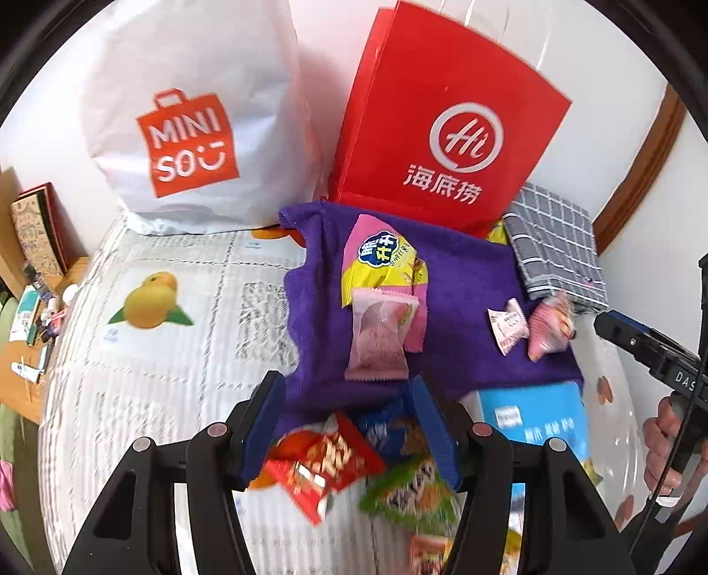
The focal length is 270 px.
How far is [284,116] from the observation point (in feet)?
0.578

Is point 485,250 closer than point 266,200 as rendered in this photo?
No

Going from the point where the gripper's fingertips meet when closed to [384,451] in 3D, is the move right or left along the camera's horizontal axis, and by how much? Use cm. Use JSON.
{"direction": "right", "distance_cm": 2.5}

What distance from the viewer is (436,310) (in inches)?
10.96

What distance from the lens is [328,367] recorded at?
0.626 feet

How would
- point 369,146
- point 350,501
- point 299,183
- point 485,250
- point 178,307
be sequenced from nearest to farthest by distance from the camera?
point 350,501 → point 178,307 → point 369,146 → point 299,183 → point 485,250

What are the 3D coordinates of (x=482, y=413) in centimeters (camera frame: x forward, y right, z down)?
(16.3, 9.3, 7.4)

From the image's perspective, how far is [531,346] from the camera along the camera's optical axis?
0.877 feet

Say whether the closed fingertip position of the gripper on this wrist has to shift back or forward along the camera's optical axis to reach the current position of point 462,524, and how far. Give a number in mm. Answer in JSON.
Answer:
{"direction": "back", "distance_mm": 86}

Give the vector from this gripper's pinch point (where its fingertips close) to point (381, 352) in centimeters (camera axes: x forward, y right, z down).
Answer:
(7.5, 2.5, 0.0)

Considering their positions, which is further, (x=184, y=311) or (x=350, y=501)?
(x=184, y=311)

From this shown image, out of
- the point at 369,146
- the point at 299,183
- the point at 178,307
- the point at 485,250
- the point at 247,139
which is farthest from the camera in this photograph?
the point at 485,250

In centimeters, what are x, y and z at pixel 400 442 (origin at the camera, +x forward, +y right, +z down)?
(16.6, 3.5, 9.1)

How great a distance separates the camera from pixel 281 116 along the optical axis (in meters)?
0.174

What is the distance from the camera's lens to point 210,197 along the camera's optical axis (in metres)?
0.217

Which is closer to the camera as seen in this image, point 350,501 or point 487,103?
point 350,501

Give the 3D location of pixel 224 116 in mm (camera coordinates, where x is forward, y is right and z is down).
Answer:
(159, -99, -151)

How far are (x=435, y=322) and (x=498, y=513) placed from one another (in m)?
0.235

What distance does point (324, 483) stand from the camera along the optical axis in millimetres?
145

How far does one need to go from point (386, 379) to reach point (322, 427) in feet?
0.211

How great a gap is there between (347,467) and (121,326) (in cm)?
22.2

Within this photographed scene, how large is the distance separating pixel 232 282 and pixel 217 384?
9.9 centimetres

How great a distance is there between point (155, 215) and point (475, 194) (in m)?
0.364

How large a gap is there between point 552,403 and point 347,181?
0.298m

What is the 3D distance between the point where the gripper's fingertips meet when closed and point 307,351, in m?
0.062

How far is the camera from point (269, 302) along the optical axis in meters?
0.237

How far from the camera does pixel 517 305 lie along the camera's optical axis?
29.0cm
